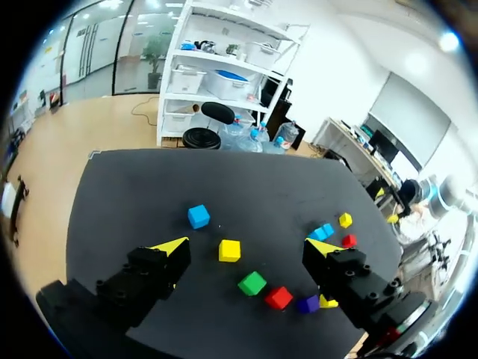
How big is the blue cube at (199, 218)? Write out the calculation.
Physical size: about 4.0 cm
Edge pixels: (195, 206), (202, 227)
Apparent size = sqrt((202 - 195)^2 + (227 - 206)^2) = 22 px
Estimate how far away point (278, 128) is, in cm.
204.0
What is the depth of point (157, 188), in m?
0.30
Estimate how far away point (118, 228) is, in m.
0.21
